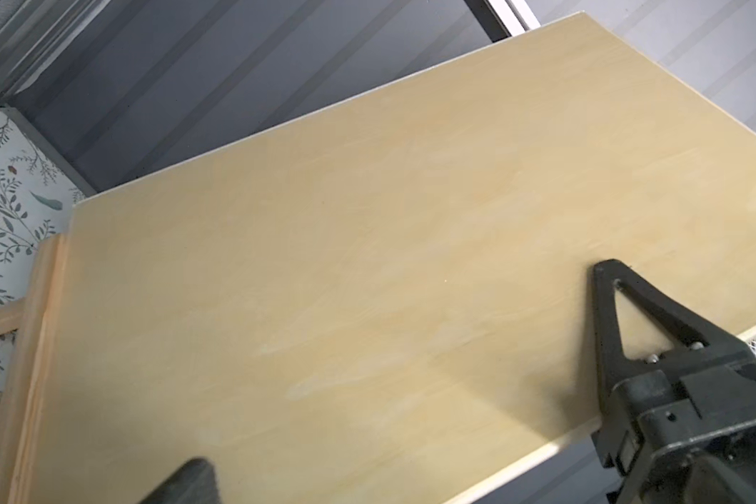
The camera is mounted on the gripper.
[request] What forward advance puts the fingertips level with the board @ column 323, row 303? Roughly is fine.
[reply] approx. 145 millimeters
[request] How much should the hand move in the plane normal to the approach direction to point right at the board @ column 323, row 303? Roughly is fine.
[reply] left 67 millimeters; down 69 millimeters
